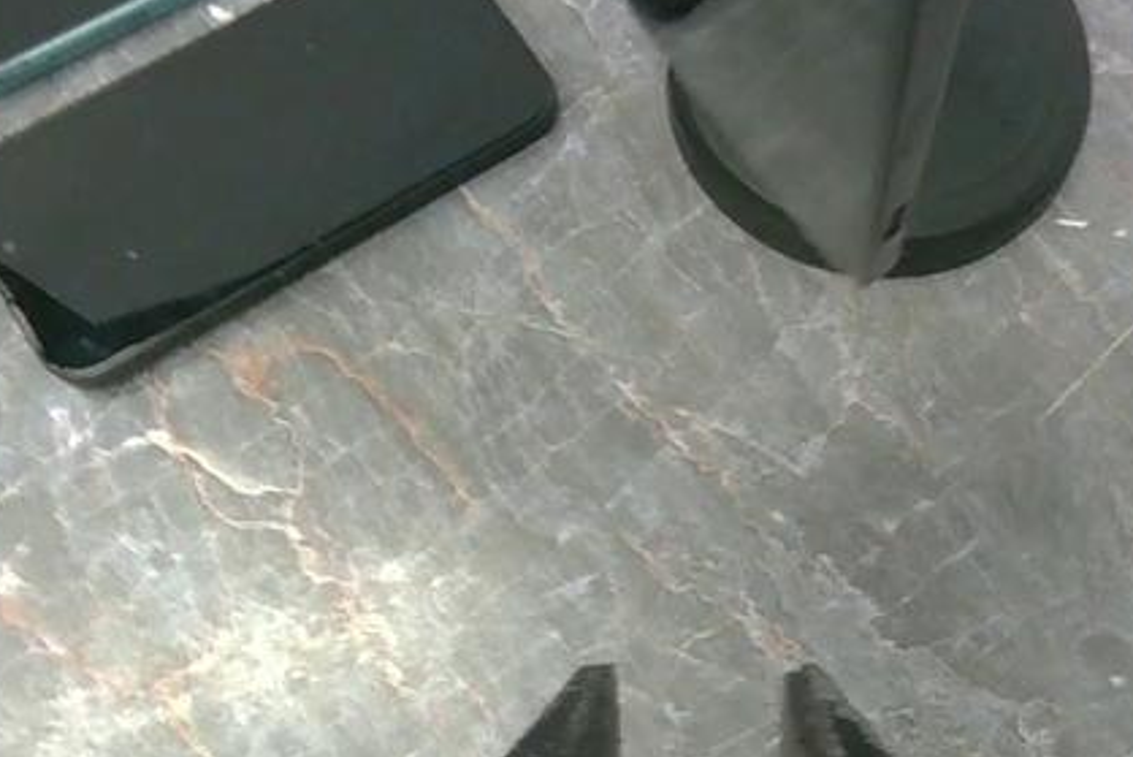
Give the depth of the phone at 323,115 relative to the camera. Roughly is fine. roughly 0.31 m
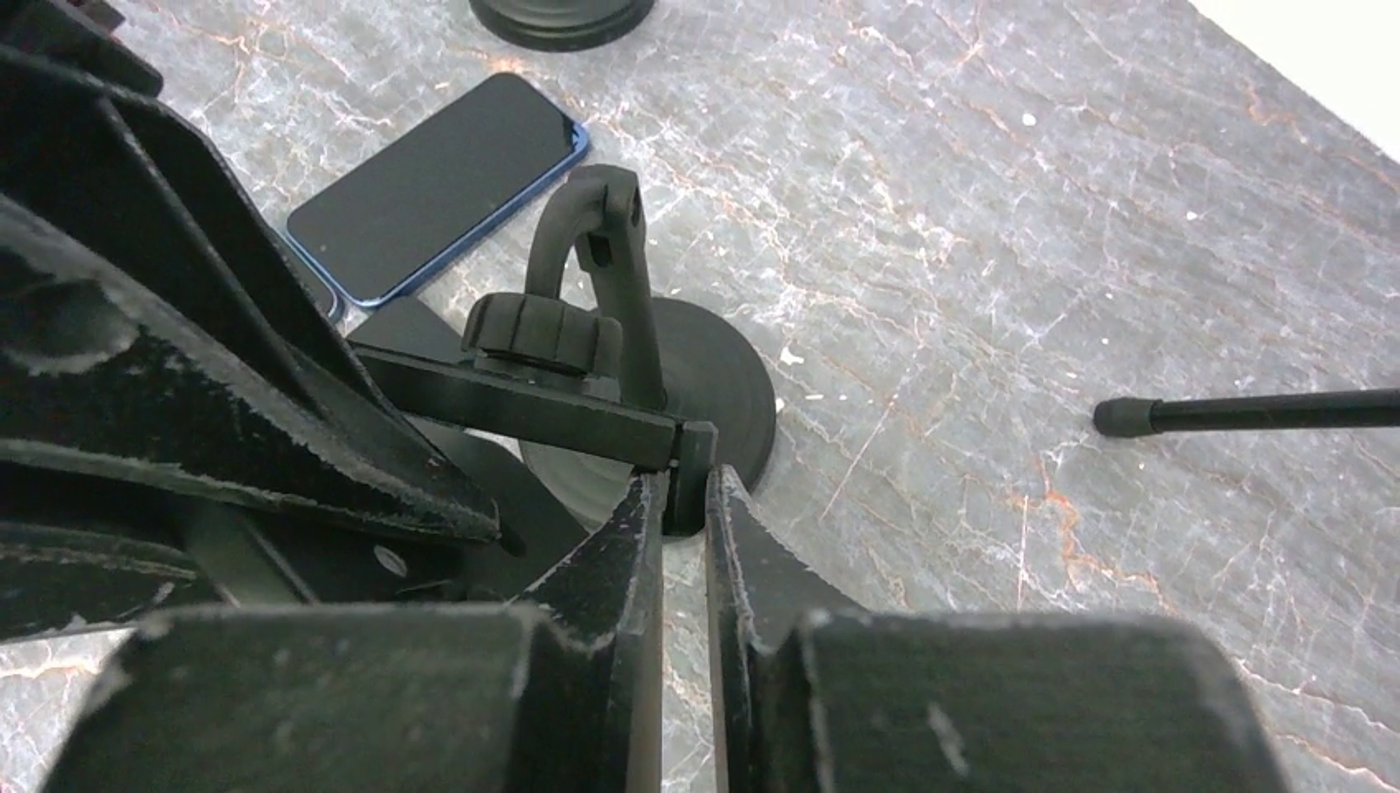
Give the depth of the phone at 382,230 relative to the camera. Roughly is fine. roughly 0.35 m
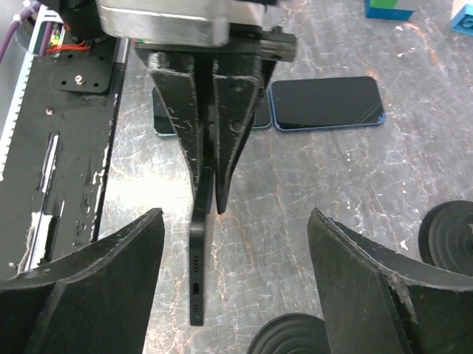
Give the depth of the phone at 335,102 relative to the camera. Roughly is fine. roughly 0.42 m
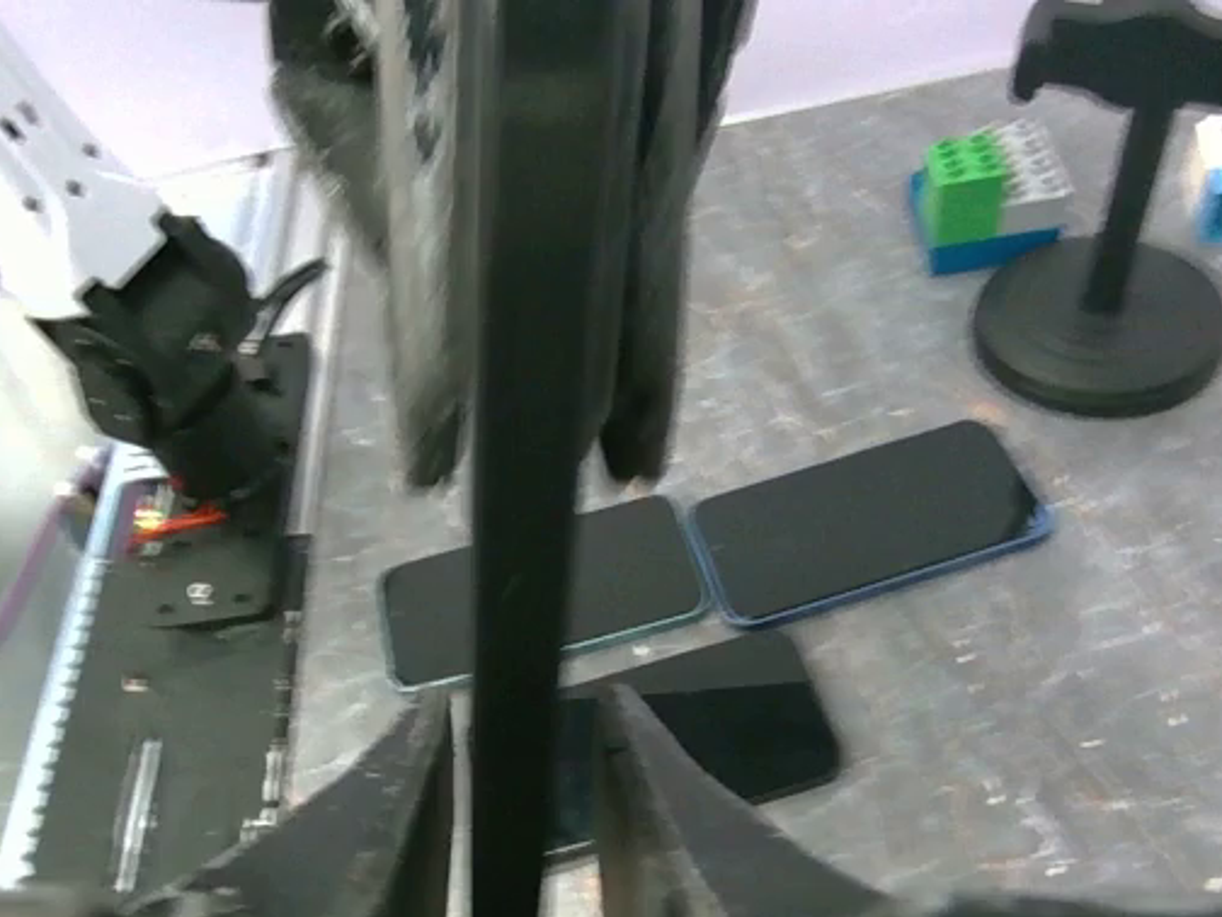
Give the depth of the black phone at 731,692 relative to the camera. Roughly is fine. roughly 0.43 m
